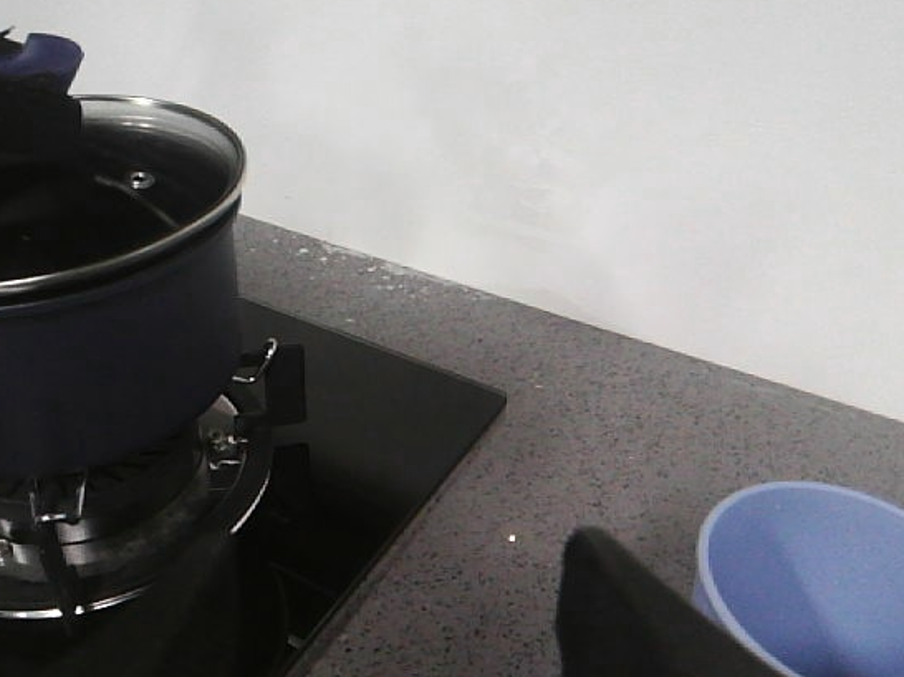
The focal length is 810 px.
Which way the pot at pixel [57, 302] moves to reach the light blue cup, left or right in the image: right.
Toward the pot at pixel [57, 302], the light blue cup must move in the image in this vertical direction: up.
